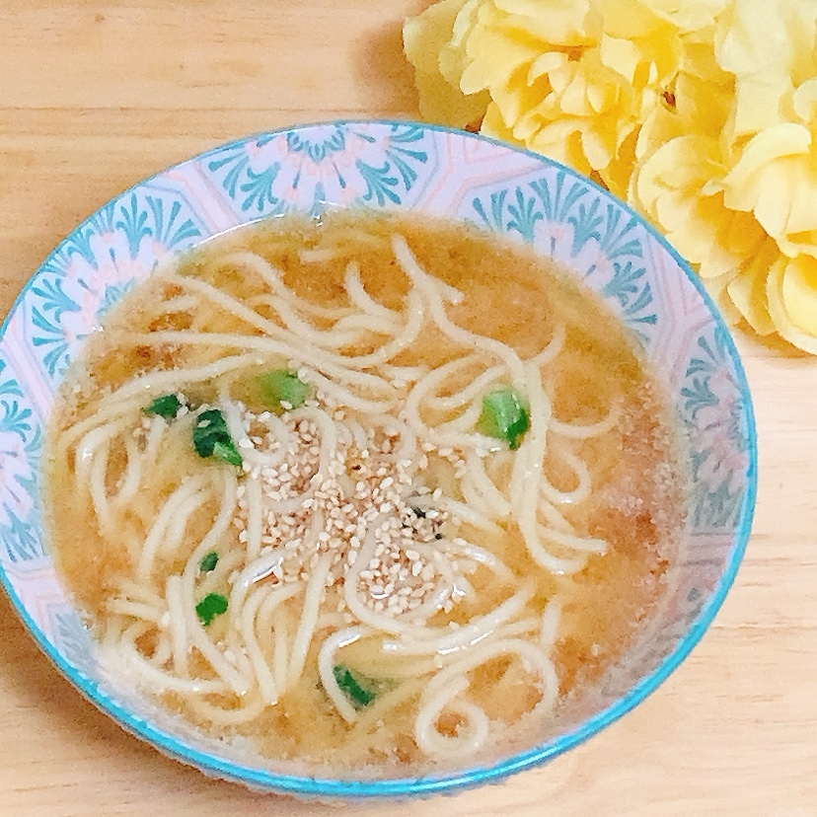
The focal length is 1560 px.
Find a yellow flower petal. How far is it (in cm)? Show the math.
Position in the image: (755, 288)
Edges: (752, 328), (764, 242)
Apparent size = √((764 − 752)² + (328 − 242)²) = 87 px
Actual size ≈ 2.3 cm
Distance from the camera = focal length × actual size ÷ apparent size = 1560 × 2.3 ÷ 87 = 41.2 cm
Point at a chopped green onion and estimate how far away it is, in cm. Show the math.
Position in the image: (504, 416)
Edges: (495, 391), (515, 448)
Apparent size = √((515 − 495)² + (448 − 391)²) = 60 px
Actual size ≈ 1.5 cm
Distance from the camera = focal length × actual size ÷ apparent size = 1560 × 1.5 ÷ 60 = 39.0 cm
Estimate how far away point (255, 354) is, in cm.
39.9
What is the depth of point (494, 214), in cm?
41.2
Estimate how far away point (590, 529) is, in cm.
37.0
